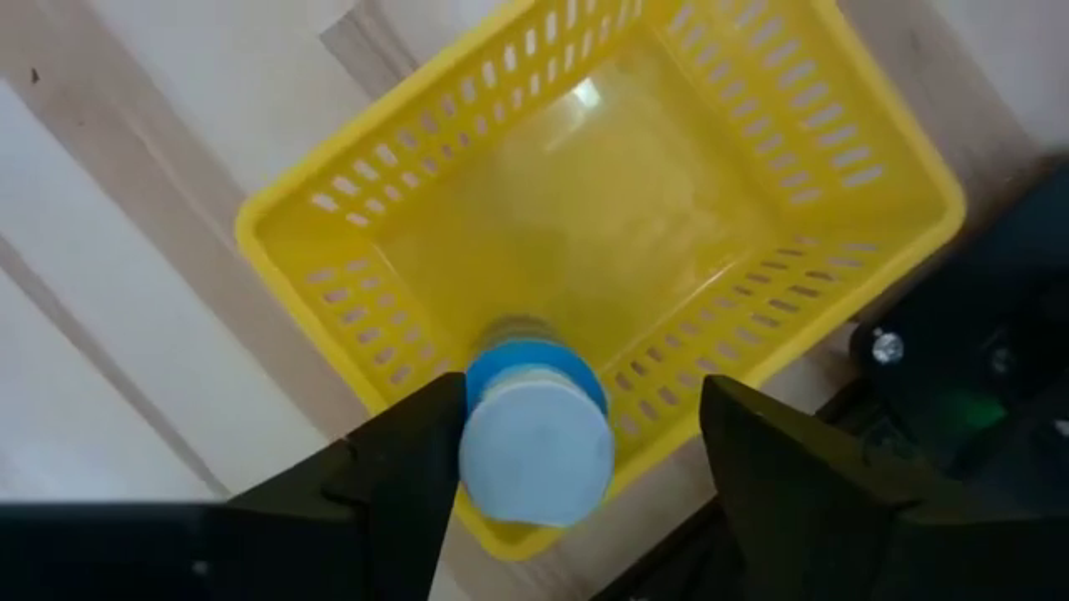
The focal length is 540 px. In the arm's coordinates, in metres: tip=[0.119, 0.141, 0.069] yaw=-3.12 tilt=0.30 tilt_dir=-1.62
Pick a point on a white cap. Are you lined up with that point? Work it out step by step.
White cap: pixel (535, 449)
Where the gripper would land: (586, 394)
Error right in the picture ~ -0.011 m
Error up in the picture ~ -0.005 m
Picture right, in the arm's axes = (cos(yaw), sin(yaw)) = (cos(-3.12), sin(-3.12)) = (-1.000, -0.022)
Picture up, in the arm's axes = (-sin(yaw), cos(yaw)) = (0.022, -1.000)
Move = error right * picture right + error up * picture up = -0.011 * (-1.000, -0.022) + (-0.005) * (0.022, -1.000) = (0.011, 0.005) m
Target = tip + move = (0.119, 0.141) + (0.011, 0.005) = (0.130, 0.146) m
Distance to move = sqrt(0.011**2 + 0.005**2) = 0.012 m
Lined up (within 0.02 m)? 0.012 < 0.02, so yes
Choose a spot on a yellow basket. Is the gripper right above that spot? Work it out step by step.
Yellow basket: pixel (603, 217)
Where the gripper would land: (586, 394)
Error right in the picture ~ 0.015 m
Error up in the picture ~ 0.044 m
Picture right, in the arm's axes = (cos(yaw), sin(yaw)) = (cos(-3.12), sin(-3.12)) = (-1.000, -0.022)
Picture up, in the arm's axes = (-sin(yaw), cos(yaw)) = (0.022, -1.000)
Move = error right * picture right + error up * picture up = 0.015 * (-1.000, -0.022) + 0.044 * (0.022, -1.000) = (-0.014, -0.044) m
Target = tip + move = (0.119, 0.141) + (-0.014, -0.044) = (0.105, 0.097) m
Distance to move = sqrt((-0.014)**2 + (-0.044)**2) = 0.046 m
Lined up (within 0.02 m)? 0.046 >= 0.02, so no
